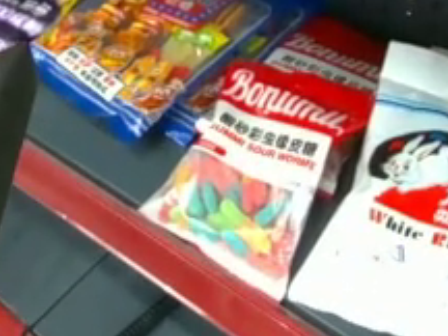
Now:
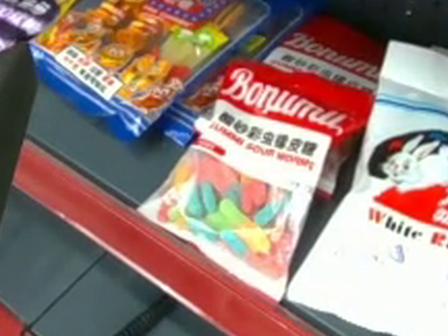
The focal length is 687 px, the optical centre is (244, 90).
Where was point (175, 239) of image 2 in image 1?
[176, 239]
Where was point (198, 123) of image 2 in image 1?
[198, 124]
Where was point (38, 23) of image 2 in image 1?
[39, 25]
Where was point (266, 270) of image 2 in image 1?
[267, 270]
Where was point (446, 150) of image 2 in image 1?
[447, 150]
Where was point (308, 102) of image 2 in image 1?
[308, 103]
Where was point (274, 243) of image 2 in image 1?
[275, 243]
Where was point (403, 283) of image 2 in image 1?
[404, 282]
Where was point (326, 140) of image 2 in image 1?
[327, 140]
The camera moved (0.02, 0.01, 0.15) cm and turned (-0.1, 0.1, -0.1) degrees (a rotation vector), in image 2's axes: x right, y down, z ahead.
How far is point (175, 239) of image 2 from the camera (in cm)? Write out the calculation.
Match in image 1: (176, 239)
Lens distortion: small
Without the rotation = (176, 239) rotated by (0.1, -0.1, 0.1) degrees = (175, 238)
Shift in y = 238 - 239 = -1 px, too small to triangulate
Depth by eye: about 50.4 cm
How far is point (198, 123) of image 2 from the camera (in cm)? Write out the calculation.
Match in image 1: (198, 124)
Lens distortion: small
Without the rotation = (198, 124) rotated by (0.1, -0.1, 0.1) degrees = (197, 123)
Shift in x = 197 - 198 = -1 px, too small to triangulate
Depth by eye: about 57.5 cm
